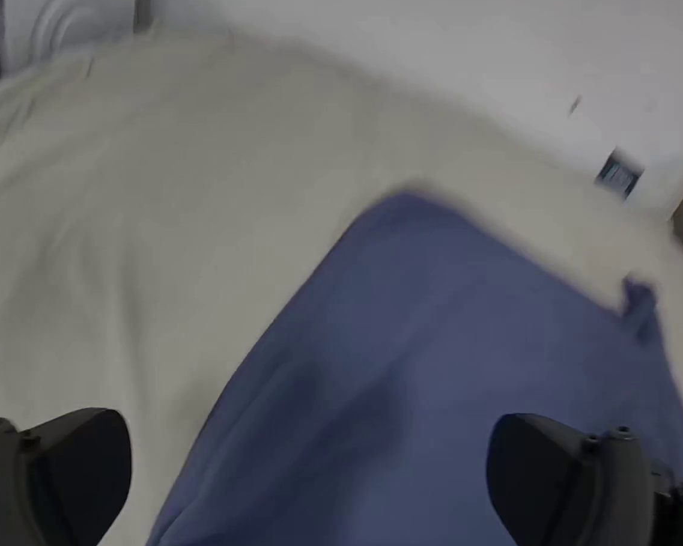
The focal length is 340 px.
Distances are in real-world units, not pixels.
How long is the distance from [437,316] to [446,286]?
0.052 metres

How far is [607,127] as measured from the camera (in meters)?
0.879

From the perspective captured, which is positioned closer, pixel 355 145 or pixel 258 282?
pixel 258 282

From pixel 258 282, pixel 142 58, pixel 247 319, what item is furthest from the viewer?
pixel 142 58

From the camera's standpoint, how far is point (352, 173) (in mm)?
461

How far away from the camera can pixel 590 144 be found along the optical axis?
0.938 m

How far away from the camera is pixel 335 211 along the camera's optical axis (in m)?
0.395

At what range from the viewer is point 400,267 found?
362 mm

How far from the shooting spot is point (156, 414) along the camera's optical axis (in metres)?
0.204

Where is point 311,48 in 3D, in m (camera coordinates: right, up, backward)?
(-0.089, 0.743, -0.973)

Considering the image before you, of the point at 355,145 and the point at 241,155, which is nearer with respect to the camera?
the point at 241,155

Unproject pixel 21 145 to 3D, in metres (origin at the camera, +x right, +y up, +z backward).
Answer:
(-0.442, 0.171, -0.310)

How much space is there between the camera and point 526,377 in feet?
0.991

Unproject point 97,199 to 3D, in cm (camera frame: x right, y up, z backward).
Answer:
(-26.1, 7.6, -30.0)

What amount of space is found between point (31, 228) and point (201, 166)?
0.705 ft

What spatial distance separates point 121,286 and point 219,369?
11.3 centimetres

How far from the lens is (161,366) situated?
8.91 inches

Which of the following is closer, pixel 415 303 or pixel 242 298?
pixel 242 298

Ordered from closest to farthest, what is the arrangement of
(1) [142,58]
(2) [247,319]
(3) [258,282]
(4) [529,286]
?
1. (2) [247,319]
2. (3) [258,282]
3. (4) [529,286]
4. (1) [142,58]

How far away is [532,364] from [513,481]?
28.7cm

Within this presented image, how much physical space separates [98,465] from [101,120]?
0.522 meters

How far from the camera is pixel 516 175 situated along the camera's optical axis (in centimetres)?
68.4

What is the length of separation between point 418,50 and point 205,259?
3.230 ft
